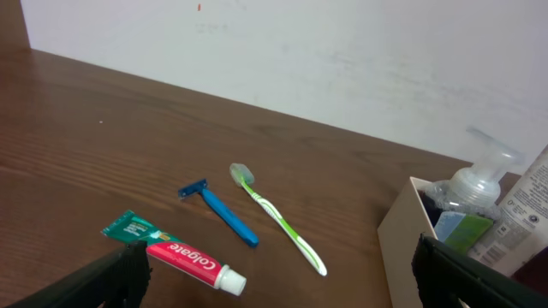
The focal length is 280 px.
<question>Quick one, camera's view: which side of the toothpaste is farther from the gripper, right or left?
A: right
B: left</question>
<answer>B</answer>
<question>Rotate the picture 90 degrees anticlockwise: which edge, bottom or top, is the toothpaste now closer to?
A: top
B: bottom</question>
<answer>B</answer>
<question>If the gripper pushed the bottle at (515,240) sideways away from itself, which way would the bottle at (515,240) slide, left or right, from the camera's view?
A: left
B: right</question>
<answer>B</answer>
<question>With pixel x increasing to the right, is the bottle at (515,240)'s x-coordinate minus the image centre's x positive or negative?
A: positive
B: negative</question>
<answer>A</answer>
